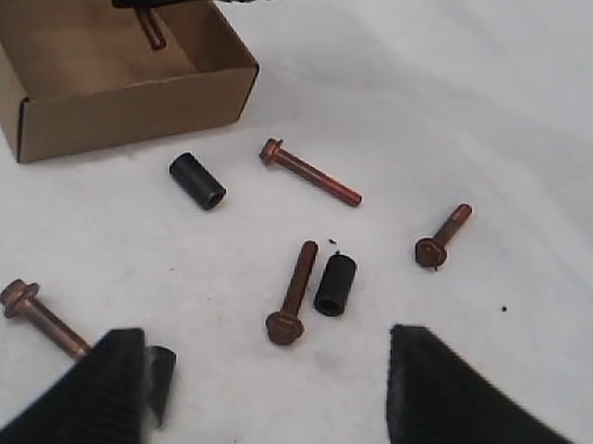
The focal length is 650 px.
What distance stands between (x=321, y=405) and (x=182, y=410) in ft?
0.24

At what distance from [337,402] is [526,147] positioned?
306mm

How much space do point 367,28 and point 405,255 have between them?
24.8 cm

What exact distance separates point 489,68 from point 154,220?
1.236ft

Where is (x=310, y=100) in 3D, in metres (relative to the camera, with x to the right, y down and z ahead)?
(0.011, -0.092, 0.486)

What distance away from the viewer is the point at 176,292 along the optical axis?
13.58 inches

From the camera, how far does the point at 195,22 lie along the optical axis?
44.5 cm

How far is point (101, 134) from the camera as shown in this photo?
37.4 cm

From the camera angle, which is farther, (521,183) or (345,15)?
(345,15)

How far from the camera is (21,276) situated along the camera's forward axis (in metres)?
0.32

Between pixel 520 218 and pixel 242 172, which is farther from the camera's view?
pixel 520 218

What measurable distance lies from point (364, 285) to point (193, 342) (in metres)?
0.12

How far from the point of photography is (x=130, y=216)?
364 mm

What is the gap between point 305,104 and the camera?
0.48 m

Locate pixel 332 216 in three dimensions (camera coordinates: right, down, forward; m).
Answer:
(0.023, -0.004, 0.420)

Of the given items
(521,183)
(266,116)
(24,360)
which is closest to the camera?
(24,360)

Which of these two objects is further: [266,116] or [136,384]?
[266,116]

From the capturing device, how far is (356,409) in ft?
1.12

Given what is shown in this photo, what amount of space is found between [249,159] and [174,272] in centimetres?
10.7

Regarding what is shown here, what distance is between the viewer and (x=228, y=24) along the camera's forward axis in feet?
1.38

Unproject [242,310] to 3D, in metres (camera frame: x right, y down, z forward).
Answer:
(-0.029, 0.048, 0.353)

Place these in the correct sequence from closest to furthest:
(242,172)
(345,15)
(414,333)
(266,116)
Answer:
(414,333) < (242,172) < (266,116) < (345,15)

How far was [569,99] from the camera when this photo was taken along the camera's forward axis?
0.62m
